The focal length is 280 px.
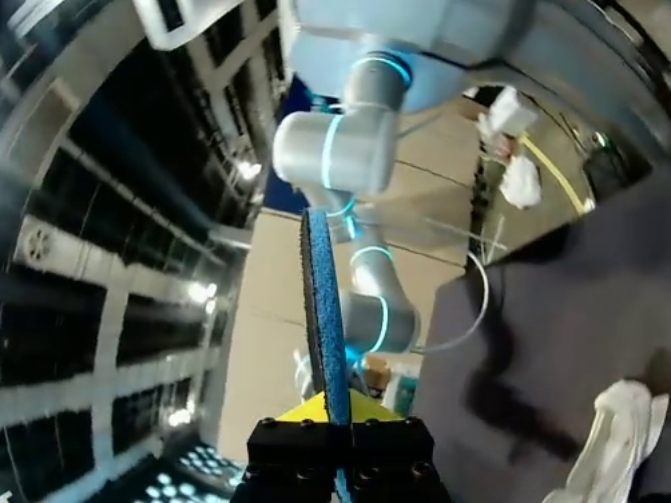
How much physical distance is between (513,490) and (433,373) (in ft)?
1.87

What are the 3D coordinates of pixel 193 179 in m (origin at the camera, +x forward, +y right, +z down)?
(5.916, -3.325, -1.748)

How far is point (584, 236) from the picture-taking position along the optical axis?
1.192 feet

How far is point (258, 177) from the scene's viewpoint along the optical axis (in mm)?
8144

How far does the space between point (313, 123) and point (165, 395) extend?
26.482 feet

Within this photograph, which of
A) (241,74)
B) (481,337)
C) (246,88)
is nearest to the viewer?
(481,337)

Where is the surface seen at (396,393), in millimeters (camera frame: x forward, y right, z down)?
(1493, 360, 836)

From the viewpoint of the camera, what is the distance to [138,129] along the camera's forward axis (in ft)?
12.70

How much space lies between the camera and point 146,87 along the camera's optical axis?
361.3 cm

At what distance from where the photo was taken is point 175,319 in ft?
20.40

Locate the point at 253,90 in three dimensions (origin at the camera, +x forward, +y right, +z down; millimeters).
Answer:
(6517, -2205, -4386)

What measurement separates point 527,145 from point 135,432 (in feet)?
28.68

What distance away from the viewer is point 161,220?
16.995ft

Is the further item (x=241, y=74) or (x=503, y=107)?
(x=241, y=74)

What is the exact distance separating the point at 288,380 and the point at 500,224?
7.114 ft

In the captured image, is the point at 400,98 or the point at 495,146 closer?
the point at 400,98

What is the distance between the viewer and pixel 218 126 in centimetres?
590.6

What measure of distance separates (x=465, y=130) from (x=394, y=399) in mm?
2673

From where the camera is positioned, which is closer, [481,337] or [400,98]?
[400,98]

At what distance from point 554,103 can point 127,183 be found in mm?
5722

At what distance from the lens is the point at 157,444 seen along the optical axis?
17.569 feet

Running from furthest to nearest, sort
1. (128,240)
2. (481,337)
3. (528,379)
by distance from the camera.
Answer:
(128,240), (481,337), (528,379)

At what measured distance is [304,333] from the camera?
215.9 cm
